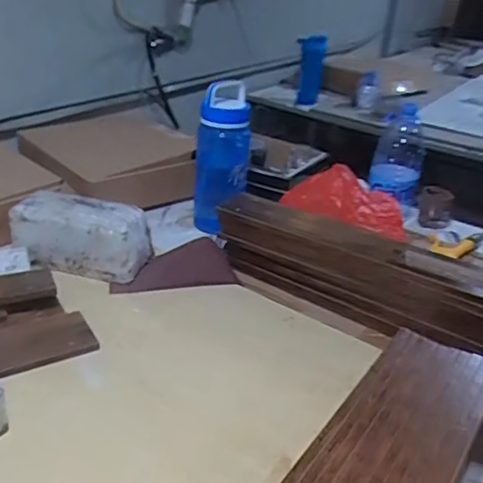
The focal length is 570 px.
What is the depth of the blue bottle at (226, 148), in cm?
113.3
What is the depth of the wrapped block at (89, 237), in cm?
97.1
